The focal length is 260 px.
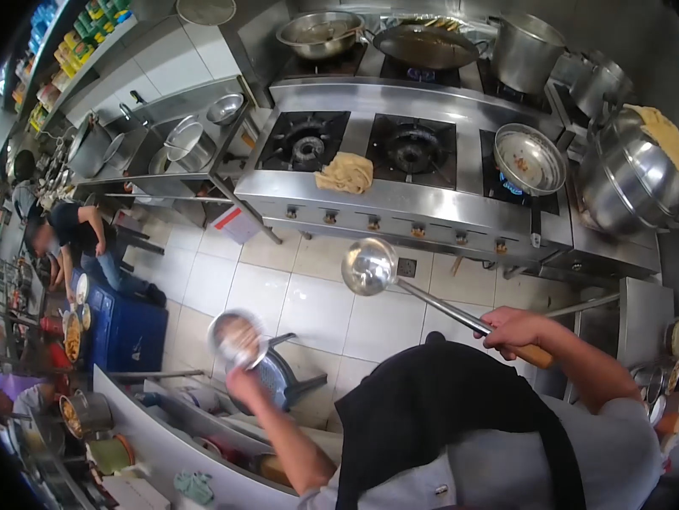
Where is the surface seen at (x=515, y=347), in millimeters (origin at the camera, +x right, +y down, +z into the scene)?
(276, 148, 325)

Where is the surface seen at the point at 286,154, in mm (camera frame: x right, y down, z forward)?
(-213, -395, 965)

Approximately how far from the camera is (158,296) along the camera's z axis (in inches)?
64.07

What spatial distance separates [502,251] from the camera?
788 millimetres

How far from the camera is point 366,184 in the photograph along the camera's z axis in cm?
76.3

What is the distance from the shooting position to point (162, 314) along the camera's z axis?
5.335 ft

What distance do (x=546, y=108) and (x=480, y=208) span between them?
55.3 cm

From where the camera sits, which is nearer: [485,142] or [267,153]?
[485,142]

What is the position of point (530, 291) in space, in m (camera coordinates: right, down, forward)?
(1.132, 0.222, 1.242)

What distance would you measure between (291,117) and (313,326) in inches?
43.67

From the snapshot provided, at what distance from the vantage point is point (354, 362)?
1.35 metres

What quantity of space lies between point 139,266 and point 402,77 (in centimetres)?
240.6

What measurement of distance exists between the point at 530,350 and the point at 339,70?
106.6cm

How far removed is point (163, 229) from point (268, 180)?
164.3 centimetres

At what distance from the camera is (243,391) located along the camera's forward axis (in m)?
0.48

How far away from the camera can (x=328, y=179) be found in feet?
2.60

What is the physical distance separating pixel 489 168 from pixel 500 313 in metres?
0.59

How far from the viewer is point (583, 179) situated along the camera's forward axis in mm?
631

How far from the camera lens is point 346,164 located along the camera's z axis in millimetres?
795
